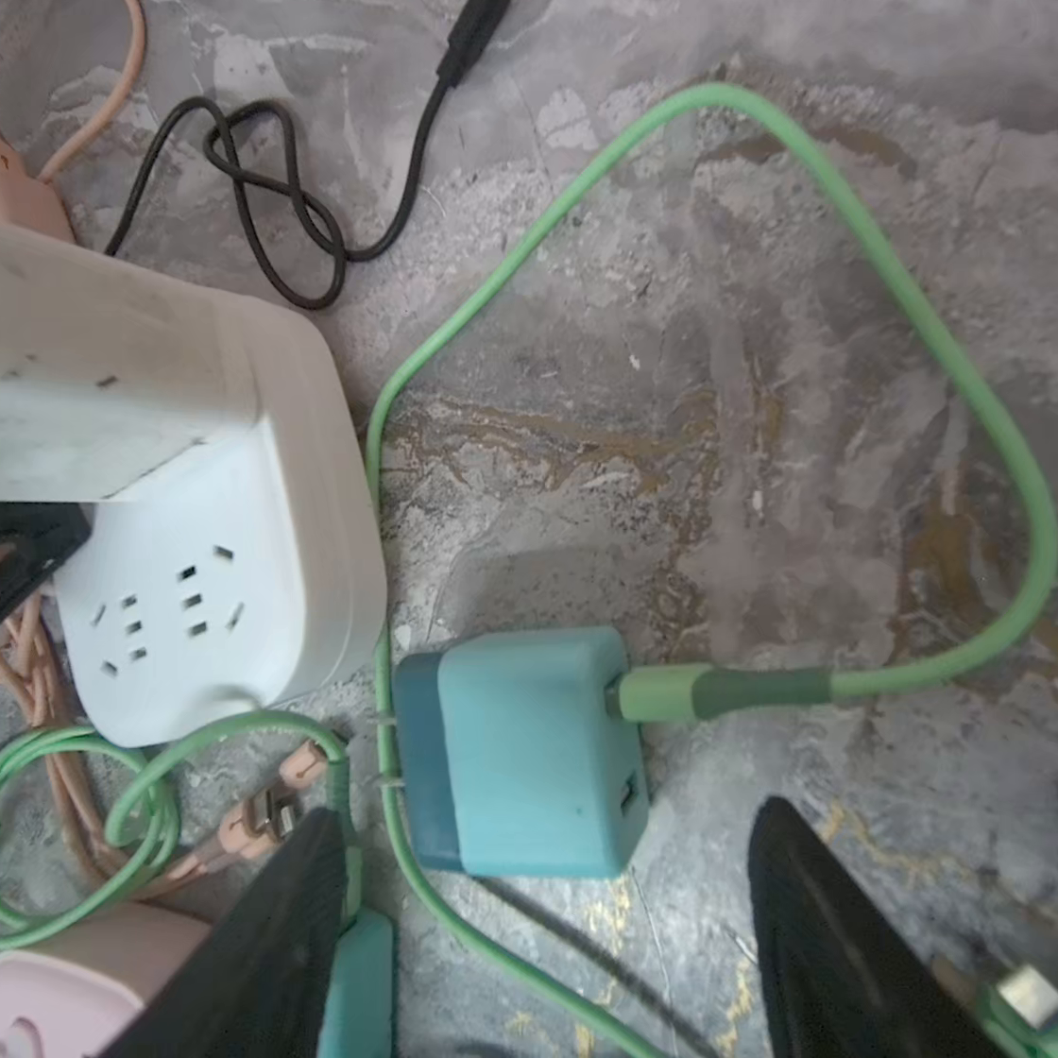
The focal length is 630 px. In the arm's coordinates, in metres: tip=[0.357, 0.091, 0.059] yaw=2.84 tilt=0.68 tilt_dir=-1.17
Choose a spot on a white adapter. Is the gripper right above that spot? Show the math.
White adapter: at (49, 375)
Going straight down, the gripper lands at: (584, 780)
Offset right in the picture ≈ -0.072 m
Offset up in the picture ≈ 0.067 m
Picture right, in the arm's axes = (cos(yaw), sin(yaw)) = (cos(2.84), sin(2.84)) = (-0.955, 0.297)
Picture up, in the arm's axes = (-sin(yaw), cos(yaw)) = (-0.297, -0.955)
Move = offset right × picture right + offset up × picture up = -0.072 × (-0.955, 0.297) + 0.067 × (-0.297, -0.955) = (0.049, -0.085) m
Target = tip + move = (0.357, 0.091) + (0.049, -0.085) = (0.406, 0.006) m
Length of the move = √(0.049² + (-0.085)²) = 0.098 m
Lined up (within 0.02 m)? 0.098 ≥ 0.02, so no
